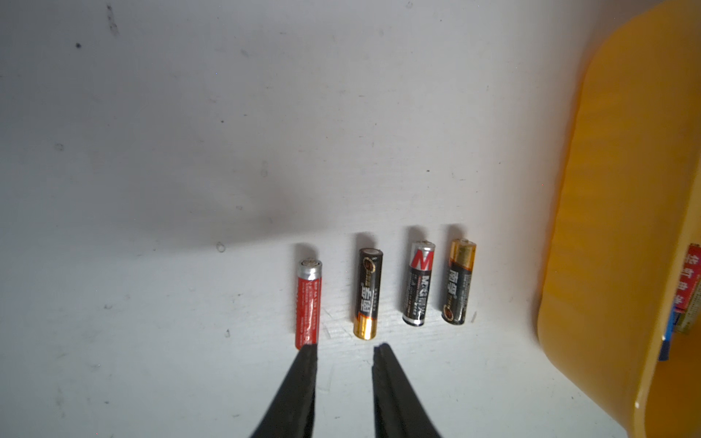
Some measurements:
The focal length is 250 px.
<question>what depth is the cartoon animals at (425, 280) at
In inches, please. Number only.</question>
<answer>No cartoon animals visible.</answer>
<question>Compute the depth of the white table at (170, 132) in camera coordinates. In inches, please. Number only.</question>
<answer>4.8</answer>
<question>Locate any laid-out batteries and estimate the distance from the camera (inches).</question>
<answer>(416, 283), 5.7 inches</answer>
